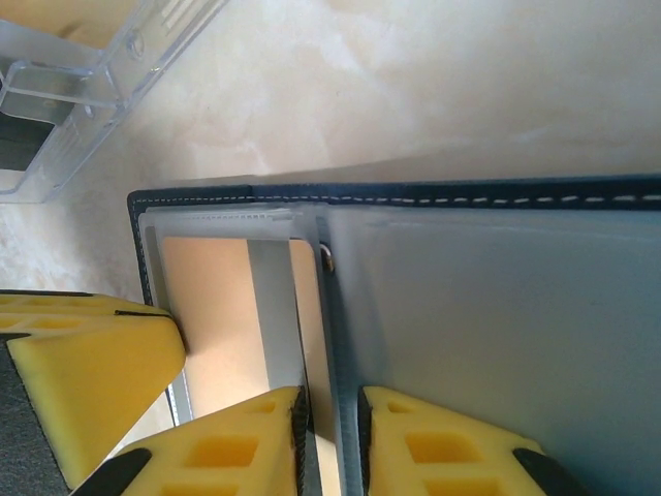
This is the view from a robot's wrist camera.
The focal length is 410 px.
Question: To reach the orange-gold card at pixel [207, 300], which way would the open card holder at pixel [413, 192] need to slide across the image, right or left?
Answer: left

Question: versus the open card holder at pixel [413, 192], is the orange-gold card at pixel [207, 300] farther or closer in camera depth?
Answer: farther

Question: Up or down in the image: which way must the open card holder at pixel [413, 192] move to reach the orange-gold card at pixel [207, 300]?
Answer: down

